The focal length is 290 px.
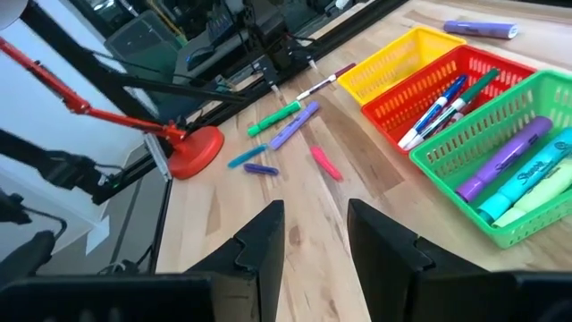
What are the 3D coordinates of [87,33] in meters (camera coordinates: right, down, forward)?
(-2.206, -1.373, 3.089)

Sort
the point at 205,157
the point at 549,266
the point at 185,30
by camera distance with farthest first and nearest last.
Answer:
the point at 185,30, the point at 205,157, the point at 549,266

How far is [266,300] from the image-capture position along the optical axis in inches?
2.73

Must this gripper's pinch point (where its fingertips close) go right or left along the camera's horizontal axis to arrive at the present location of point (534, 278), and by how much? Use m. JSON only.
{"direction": "right", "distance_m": 0.019}

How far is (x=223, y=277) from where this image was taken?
0.04m

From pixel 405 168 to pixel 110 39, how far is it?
2.92 meters

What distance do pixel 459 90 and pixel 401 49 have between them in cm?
13.1

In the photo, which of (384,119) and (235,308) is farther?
(384,119)

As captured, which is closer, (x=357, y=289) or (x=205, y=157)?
(x=357, y=289)

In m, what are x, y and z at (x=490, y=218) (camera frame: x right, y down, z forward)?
(0.175, 0.051, 0.252)

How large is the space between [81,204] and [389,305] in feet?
11.39

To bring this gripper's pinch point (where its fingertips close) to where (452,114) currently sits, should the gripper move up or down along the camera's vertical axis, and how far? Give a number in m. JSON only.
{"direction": "up", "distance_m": 0.073}

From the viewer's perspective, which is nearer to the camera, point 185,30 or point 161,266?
point 161,266

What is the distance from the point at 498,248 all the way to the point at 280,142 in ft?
1.17

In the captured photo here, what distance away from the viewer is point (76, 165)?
0.72 metres

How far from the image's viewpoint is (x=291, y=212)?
15.93 inches

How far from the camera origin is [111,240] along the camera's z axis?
8.313ft

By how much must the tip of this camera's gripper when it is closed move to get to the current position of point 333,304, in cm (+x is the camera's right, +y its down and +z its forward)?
(3.3, 12.6, 18.0)

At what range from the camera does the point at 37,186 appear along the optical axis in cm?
253.3

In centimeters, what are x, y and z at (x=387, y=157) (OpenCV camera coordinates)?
(12.8, -0.4, 38.2)

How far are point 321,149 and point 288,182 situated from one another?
73mm

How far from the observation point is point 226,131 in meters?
0.70

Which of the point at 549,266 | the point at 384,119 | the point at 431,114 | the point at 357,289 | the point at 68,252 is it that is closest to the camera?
the point at 549,266

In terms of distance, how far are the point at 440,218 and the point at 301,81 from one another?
46.3 cm

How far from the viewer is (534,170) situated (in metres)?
0.26

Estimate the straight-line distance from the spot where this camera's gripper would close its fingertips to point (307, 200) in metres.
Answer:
0.30

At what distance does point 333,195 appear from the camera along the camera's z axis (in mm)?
386
